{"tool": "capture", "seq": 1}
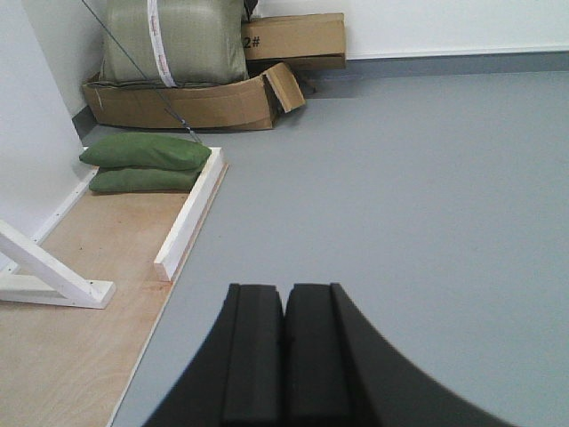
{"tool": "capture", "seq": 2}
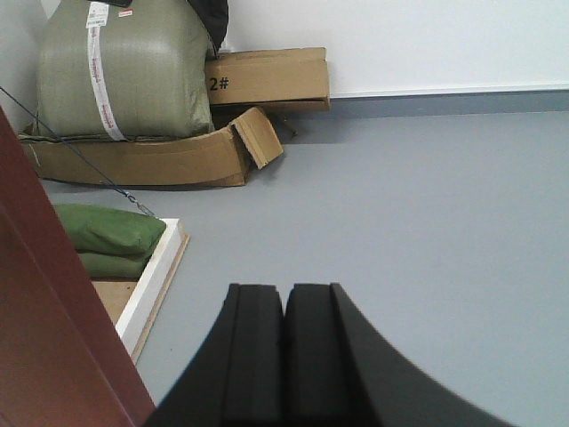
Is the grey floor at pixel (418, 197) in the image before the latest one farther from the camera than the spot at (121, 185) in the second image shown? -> no
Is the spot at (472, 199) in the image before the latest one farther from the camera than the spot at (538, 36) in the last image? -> no
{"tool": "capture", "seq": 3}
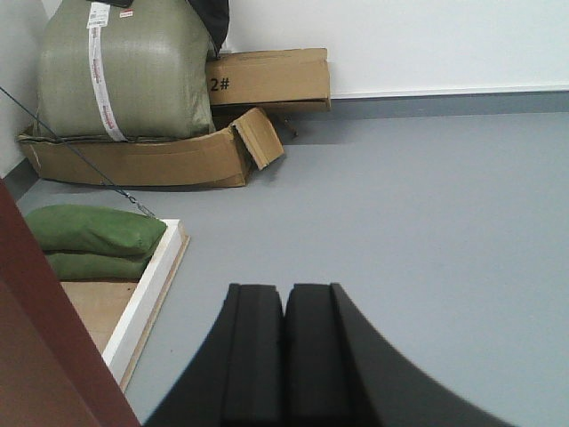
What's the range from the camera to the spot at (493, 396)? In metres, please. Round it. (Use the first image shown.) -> 1.0 m
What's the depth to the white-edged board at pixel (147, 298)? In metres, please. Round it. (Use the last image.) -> 1.3 m
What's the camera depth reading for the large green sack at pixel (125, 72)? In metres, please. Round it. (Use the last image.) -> 1.5 m
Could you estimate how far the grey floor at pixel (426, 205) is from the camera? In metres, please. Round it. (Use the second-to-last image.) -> 1.6 m
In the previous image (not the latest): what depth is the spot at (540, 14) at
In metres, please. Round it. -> 1.8 m
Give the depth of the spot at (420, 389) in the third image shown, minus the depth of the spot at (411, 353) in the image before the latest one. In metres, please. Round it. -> -1.0 m
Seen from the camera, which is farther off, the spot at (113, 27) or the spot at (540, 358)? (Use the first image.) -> the spot at (113, 27)
